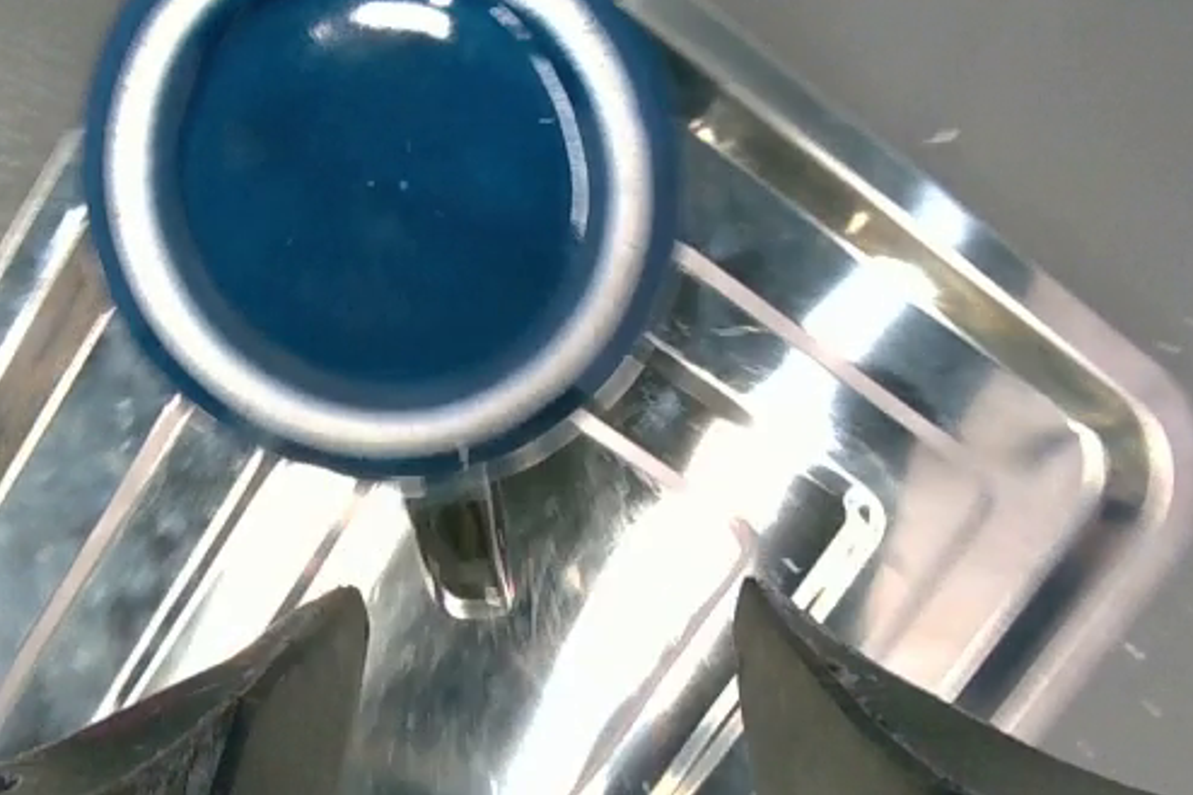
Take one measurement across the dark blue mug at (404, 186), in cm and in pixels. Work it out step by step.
Actual size ≈ 7.7 cm
Edges: (83, 186), (677, 186)
Apparent size = 677 - 83 = 594 px
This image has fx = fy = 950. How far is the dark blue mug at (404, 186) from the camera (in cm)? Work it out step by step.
Depth = focal length × actual size / apparent size = 950 × 7.7 / 594 = 12.3 cm
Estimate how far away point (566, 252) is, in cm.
12.9
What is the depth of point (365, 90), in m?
0.122
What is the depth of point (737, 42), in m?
0.204
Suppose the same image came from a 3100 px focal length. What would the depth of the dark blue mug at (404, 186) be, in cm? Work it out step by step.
Depth = focal length × actual size / apparent size = 3100 × 7.7 / 594 = 40.2 cm
